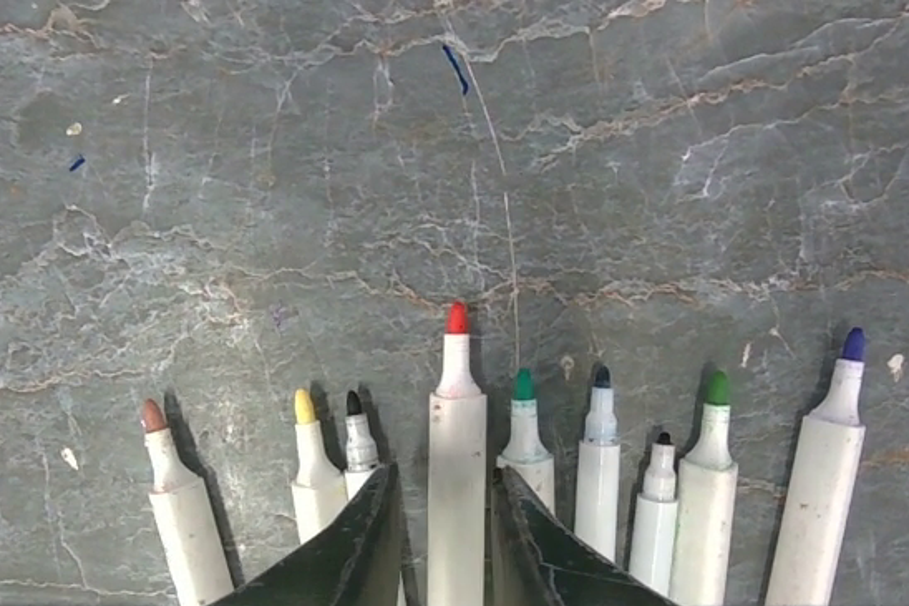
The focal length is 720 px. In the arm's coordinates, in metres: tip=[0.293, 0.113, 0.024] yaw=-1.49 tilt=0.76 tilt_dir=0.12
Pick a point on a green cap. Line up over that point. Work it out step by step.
Green cap: pixel (719, 386)
Spot straight below the gripper: (448, 474)
Offset right in the image ≈ 0.059 m
Offset up in the image ≈ 0.018 m
Image right, in the arm's axes = (cos(yaw), sin(yaw)) = (cos(-1.49), sin(-1.49)) = (0.081, -0.997)
Image up, in the arm's axes = (-sin(yaw), cos(yaw)) = (0.997, 0.081)
Move = offset right × image right + offset up × image up = 0.059 × (0.081, -0.997) + 0.018 × (0.997, 0.081) = (0.023, -0.057) m
Target = tip + move = (0.293, 0.113) + (0.023, -0.057) = (0.316, 0.056) m
Distance to move = √(0.023² + (-0.057)²) = 0.061 m
Lined up to begin with (within 0.02 m)? 0.061 ≥ 0.02, so no
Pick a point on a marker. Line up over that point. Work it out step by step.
Marker: pixel (831, 430)
Spot straight below the gripper: (448, 474)
Offset right in the image ≈ 0.082 m
Offset up in the image ≈ 0.009 m
Image right, in the arm's axes = (cos(yaw), sin(yaw)) = (cos(-1.49), sin(-1.49)) = (0.081, -0.997)
Image up, in the arm's axes = (-sin(yaw), cos(yaw)) = (0.997, 0.081)
Move = offset right × image right + offset up × image up = 0.082 × (0.081, -0.997) + 0.009 × (0.997, 0.081) = (0.016, -0.081) m
Target = tip + move = (0.293, 0.113) + (0.016, -0.081) = (0.309, 0.032) m
Distance to move = √(0.016² + (-0.081)²) = 0.083 m
Lined up to begin with (within 0.02 m)? 0.083 ≥ 0.02, so no
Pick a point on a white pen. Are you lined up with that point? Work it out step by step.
White pen: pixel (709, 469)
Spot straight below the gripper: (448, 474)
Offset right in the image ≈ 0.057 m
Offset up in the image ≈ 0.000 m
Image right, in the arm's axes = (cos(yaw), sin(yaw)) = (cos(-1.49), sin(-1.49)) = (0.081, -0.997)
Image up, in the arm's axes = (-sin(yaw), cos(yaw)) = (0.997, 0.081)
Move = offset right × image right + offset up × image up = 0.057 × (0.081, -0.997) + 0.000 × (0.997, 0.081) = (0.005, -0.057) m
Target = tip + move = (0.293, 0.113) + (0.005, -0.057) = (0.298, 0.056) m
Distance to move = √(0.005² + (-0.057)²) = 0.057 m
Lined up (within 0.02 m)? 0.057 ≥ 0.02, so no
